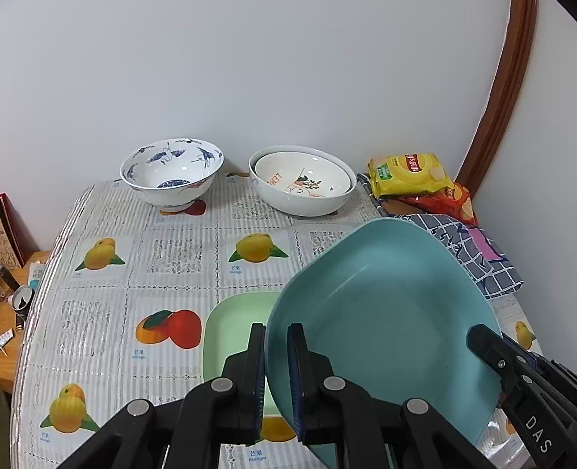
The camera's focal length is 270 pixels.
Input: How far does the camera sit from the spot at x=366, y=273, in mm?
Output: approximately 160 mm
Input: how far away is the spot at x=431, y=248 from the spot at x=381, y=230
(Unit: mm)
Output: approximately 40 mm
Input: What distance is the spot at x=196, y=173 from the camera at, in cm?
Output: approximately 49.2 cm
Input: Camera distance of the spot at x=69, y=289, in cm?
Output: approximately 28.9 cm
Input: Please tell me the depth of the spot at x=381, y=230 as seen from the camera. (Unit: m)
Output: approximately 0.160 m
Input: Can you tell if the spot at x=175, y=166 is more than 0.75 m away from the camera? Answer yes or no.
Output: no
